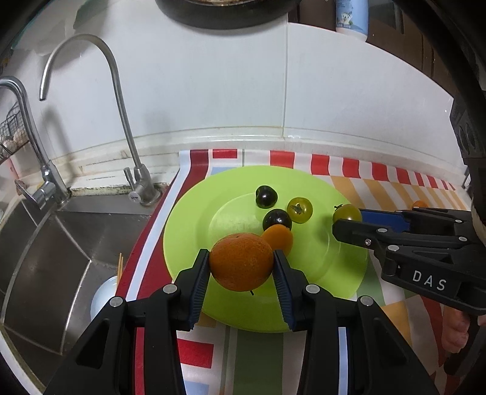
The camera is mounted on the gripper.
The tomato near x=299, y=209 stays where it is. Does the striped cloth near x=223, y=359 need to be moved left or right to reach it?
right
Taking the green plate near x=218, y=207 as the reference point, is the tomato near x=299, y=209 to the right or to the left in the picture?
right
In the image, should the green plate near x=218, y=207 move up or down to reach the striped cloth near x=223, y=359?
down
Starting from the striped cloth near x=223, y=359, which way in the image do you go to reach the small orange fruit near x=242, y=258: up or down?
up
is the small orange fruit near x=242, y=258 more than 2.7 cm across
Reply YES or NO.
YES
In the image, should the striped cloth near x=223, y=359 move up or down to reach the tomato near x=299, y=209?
up
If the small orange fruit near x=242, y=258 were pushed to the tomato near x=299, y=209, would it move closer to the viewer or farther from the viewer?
farther
